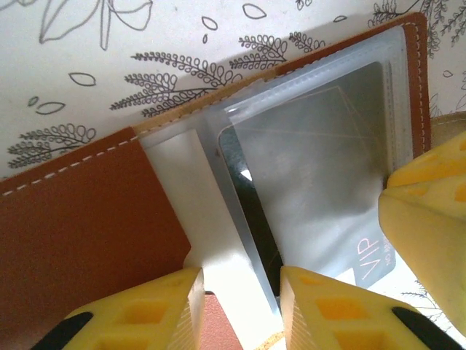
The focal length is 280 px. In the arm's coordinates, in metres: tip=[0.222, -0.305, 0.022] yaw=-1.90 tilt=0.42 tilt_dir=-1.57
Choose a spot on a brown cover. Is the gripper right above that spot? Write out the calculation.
Brown cover: pixel (80, 219)
Where the gripper would land: (235, 270)
Offset right in the image ≈ -0.044 m
Offset up in the image ≈ 0.028 m
Image right, in the arm's axes = (cos(yaw), sin(yaw)) = (cos(-1.90), sin(-1.90)) = (-0.323, -0.946)
Image up, in the arm's axes = (-sin(yaw), cos(yaw)) = (0.946, -0.323)
Move = offset right × image right + offset up × image up = -0.044 × (-0.323, -0.946) + 0.028 × (0.946, -0.323) = (0.041, 0.033) m
New position = tip + move = (0.222, -0.305) + (0.041, 0.033) = (0.263, -0.272) m
Length of the move = √(0.041² + 0.033²) = 0.053 m
Lined up (within 0.02 m)? 0.053 ≥ 0.02, so no
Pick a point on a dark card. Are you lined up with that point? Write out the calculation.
Dark card: pixel (256, 219)
Where the gripper would land: (235, 270)
Offset right in the image ≈ 0.007 m
Offset up in the image ≈ 0.019 m
Image right, in the arm's axes = (cos(yaw), sin(yaw)) = (cos(-1.90), sin(-1.90)) = (-0.323, -0.946)
Image up, in the arm's axes = (-sin(yaw), cos(yaw)) = (0.946, -0.323)
Move = offset right × image right + offset up × image up = 0.007 × (-0.323, -0.946) + 0.019 × (0.946, -0.323) = (0.016, -0.013) m
New position = tip + move = (0.222, -0.305) + (0.016, -0.013) = (0.238, -0.318) m
Length of the move = √(0.016² + (-0.013)²) = 0.021 m
Lined up (within 0.02 m)? 0.021 ≥ 0.02, so no
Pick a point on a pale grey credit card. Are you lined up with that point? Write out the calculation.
Pale grey credit card: pixel (328, 168)
Where the gripper would land: (235, 270)
Offset right in the image ≈ 0.034 m
Offset up in the image ≈ 0.034 m
Image right, in the arm's axes = (cos(yaw), sin(yaw)) = (cos(-1.90), sin(-1.90)) = (-0.323, -0.946)
Image up, in the arm's axes = (-sin(yaw), cos(yaw)) = (0.946, -0.323)
Move = offset right × image right + offset up × image up = 0.034 × (-0.323, -0.946) + 0.034 × (0.946, -0.323) = (0.021, -0.043) m
New position = tip + move = (0.222, -0.305) + (0.021, -0.043) = (0.243, -0.348) m
Length of the move = √(0.021² + (-0.043)²) = 0.048 m
Lined up (within 0.02 m)? 0.048 ≥ 0.02, so no
